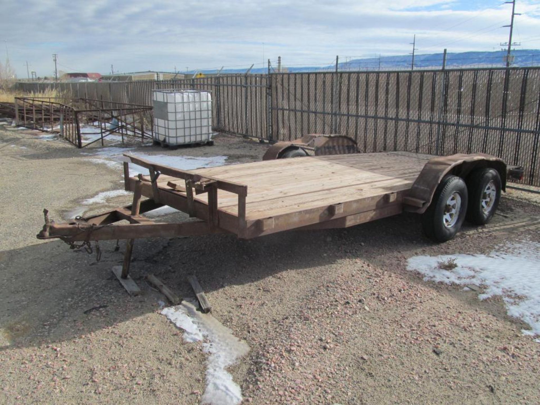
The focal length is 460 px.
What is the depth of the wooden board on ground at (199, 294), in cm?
440.6
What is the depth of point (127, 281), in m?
4.64
